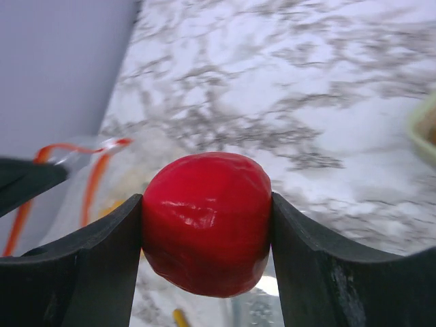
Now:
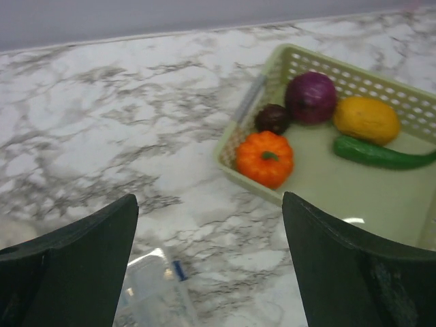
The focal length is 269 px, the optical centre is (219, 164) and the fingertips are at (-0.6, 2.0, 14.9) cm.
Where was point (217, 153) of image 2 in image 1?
[413, 118]
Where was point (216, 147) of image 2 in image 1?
[415, 110]
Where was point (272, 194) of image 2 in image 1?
out of view
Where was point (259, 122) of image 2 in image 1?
out of view
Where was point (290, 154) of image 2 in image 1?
out of view
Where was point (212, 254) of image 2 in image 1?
[366, 237]
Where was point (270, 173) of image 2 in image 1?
out of view
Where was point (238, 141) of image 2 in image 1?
out of view
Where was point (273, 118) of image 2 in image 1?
out of view
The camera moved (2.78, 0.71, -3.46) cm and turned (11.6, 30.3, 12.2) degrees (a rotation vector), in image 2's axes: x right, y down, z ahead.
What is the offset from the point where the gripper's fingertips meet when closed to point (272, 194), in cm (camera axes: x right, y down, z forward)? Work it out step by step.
Same point in image 1: out of view, so can't triangulate
Estimated depth ≈ 31.4 cm
Right of the camera = (x - centre x) × depth / focal length = (272 - 219) × 31.4 / 269 = 6.2 cm
Down from the camera = (y - centre y) × depth / focal length = (194 - 164) × 31.4 / 269 = 3.5 cm
Offset = (right, down, depth) - fingertips = (6.2, 3.5, 31.4) - (-0.6, 2.0, 14.9) = (6.8, 1.5, 16.5) cm
Between the fingers? no
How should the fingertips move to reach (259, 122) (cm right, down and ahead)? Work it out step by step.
Same point in image 1: out of view, so can't triangulate
Estimated depth ≈ 39.2 cm
Right of the camera = (x - centre x) × depth / focal length = (259 - 219) × 39.2 / 269 = 5.8 cm
Down from the camera = (y - centre y) × depth / focal length = (122 - 164) × 39.2 / 269 = -6.1 cm
Offset = (right, down, depth) - fingertips = (5.8, -6.1, 39.2) - (-0.6, 2.0, 14.9) = (6.4, -8.1, 24.3) cm
Between the fingers? no
